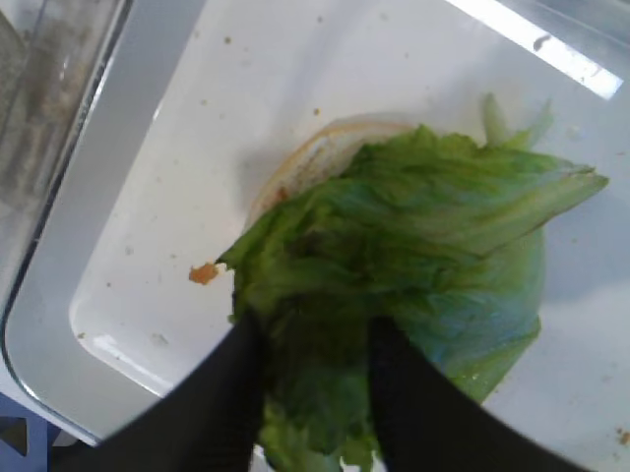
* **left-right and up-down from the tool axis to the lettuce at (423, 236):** right by 1.1 inches and up by 0.9 inches
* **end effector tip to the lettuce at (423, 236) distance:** 1.6 inches
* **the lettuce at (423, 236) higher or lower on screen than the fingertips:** higher
